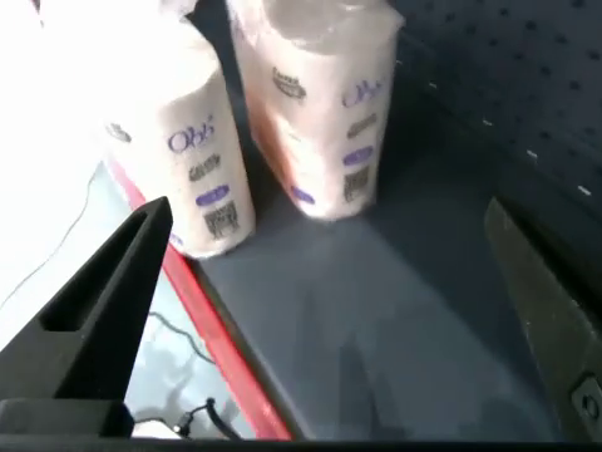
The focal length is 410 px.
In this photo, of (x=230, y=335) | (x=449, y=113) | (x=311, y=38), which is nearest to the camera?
(x=311, y=38)

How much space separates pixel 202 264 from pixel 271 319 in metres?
0.077

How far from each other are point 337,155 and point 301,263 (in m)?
0.091

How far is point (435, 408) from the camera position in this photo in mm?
260

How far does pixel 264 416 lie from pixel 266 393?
0.56 inches

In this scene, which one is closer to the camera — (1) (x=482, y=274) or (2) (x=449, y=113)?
(1) (x=482, y=274)

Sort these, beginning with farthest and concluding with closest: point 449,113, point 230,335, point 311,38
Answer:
point 449,113
point 230,335
point 311,38

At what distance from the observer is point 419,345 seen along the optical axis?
28.2 cm

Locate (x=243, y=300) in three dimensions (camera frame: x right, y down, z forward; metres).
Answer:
(-0.043, 0.057, 0.309)

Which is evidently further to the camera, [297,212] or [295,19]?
[297,212]

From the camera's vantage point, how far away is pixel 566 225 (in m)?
0.332

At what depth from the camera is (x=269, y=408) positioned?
270 millimetres

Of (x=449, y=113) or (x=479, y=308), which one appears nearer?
(x=479, y=308)

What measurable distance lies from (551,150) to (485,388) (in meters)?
0.206

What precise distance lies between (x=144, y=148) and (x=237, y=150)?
0.070 m

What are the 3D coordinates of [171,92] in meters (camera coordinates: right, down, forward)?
(-0.067, -0.069, 0.209)

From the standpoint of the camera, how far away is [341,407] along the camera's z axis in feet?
0.861

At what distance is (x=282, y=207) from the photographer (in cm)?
35.3

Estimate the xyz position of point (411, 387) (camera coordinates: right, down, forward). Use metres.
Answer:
(0.072, 0.105, 0.267)

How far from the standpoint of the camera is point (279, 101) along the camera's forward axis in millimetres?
268

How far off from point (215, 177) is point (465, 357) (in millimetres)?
207

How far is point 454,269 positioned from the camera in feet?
1.027

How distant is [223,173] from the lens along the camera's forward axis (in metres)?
0.275
